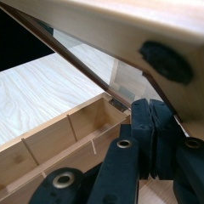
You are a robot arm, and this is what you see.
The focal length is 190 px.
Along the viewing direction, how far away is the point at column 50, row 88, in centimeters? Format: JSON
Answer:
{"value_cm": 51.3}
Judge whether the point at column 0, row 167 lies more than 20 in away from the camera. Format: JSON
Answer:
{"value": false}
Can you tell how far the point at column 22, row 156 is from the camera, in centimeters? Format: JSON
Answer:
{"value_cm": 28.9}
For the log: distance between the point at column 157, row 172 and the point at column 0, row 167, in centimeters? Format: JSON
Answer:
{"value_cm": 26.2}
